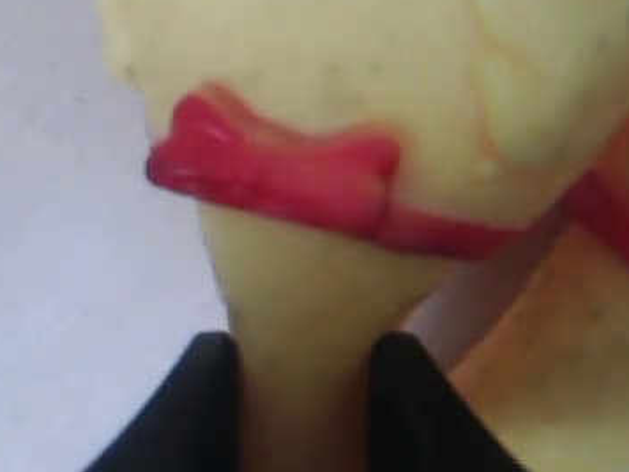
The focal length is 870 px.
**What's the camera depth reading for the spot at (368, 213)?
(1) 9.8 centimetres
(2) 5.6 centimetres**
1

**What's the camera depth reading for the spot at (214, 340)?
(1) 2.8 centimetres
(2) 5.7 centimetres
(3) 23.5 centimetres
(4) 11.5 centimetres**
4

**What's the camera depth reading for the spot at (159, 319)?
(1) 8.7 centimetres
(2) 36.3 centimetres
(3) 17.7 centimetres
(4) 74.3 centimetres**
3

